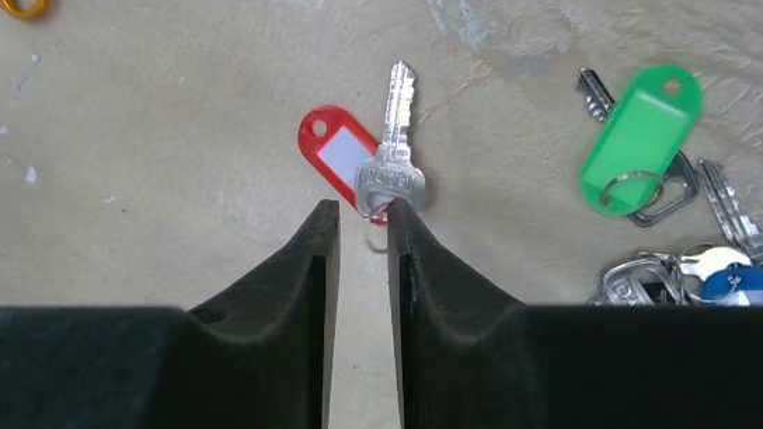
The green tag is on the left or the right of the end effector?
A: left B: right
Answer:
B
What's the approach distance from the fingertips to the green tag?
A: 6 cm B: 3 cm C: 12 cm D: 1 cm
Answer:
B
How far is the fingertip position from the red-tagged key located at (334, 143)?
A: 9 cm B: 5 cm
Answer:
B
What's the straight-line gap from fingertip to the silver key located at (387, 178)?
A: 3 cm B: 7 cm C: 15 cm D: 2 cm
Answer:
A
